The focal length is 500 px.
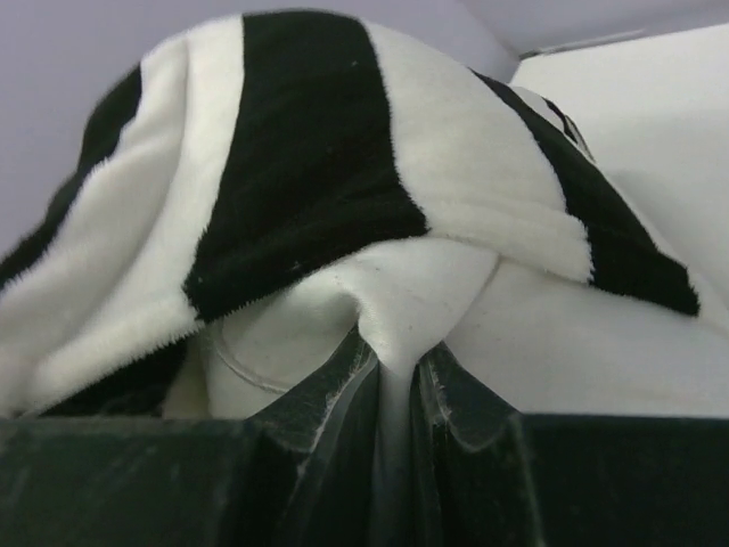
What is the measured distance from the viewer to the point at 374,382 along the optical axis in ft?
0.342

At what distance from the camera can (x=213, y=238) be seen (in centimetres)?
17.8

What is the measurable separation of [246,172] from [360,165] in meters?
0.041

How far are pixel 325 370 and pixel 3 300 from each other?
0.501 feet

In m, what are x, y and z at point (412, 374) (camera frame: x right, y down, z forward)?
(0.011, 0.022, 0.108)

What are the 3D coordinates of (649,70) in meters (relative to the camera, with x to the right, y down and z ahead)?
(0.308, -0.220, 0.506)

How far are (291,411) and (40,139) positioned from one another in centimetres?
59.3

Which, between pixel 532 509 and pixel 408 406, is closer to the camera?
pixel 532 509

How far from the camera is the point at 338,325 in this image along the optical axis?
14.8cm

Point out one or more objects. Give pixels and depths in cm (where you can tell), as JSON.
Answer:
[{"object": "pillow", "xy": [608, 343]}, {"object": "pillowcase", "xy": [300, 171], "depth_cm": 17.8}]

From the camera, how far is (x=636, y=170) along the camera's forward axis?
46.4 cm

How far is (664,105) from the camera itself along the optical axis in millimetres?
471

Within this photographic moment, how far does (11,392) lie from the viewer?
197 millimetres

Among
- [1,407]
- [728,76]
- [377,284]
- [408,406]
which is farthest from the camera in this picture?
[728,76]

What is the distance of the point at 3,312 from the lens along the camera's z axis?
0.192 m

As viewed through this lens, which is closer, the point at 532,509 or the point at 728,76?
the point at 532,509

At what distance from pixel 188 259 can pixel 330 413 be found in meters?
0.119

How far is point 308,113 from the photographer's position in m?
0.192
